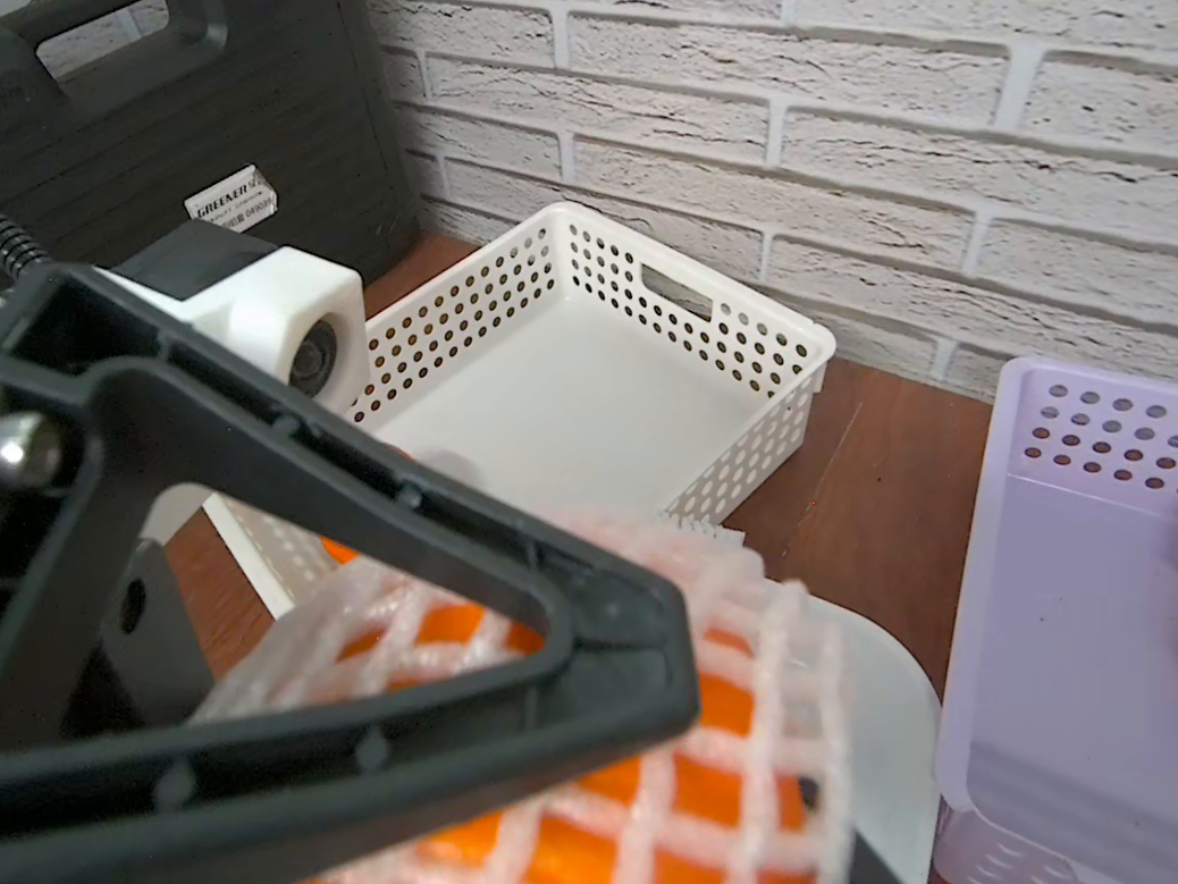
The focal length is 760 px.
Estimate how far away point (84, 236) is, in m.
0.51
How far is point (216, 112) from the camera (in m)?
0.55
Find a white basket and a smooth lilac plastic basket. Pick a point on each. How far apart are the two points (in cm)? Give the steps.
White basket: at (581, 372), depth: about 57.9 cm
Smooth lilac plastic basket: at (1111, 832), depth: about 33.2 cm
Difference in the image plane: about 28.7 cm
Depth difference = 57.9 - 33.2 = 24.7 cm
Straight-line distance = sqrt(difference in the image plane^2 + depth difference^2) = sqrt(28.7^2 + 24.7^2) = 37.9 cm
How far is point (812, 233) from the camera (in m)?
0.53
